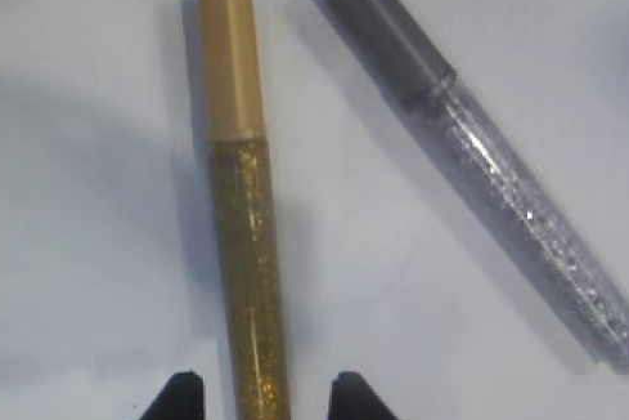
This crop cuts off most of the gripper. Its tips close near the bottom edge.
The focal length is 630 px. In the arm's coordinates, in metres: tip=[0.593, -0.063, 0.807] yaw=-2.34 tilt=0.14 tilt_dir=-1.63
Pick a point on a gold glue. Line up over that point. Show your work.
Gold glue: at (246, 248)
Going straight down, the gripper lands at: (251, 341)
Error right in the image: about -0.001 m
Error up in the image: about 0.024 m
Image right, in the arm's axes = (cos(yaw), sin(yaw)) = (cos(-2.34), sin(-2.34)) = (-0.696, -0.718)
Image up, in the arm's axes = (-sin(yaw), cos(yaw)) = (0.718, -0.696)
Move = error right * image right + error up * image up = -0.001 * (-0.696, -0.718) + 0.024 * (0.718, -0.696) = (0.018, -0.016) m
New position = tip + move = (0.593, -0.063) + (0.018, -0.016) = (0.611, -0.079) m
Distance to move = sqrt(0.018^2 + (-0.016)^2) = 0.024 m
Lined up already (within 0.02 m)? 0.024 >= 0.02, so no
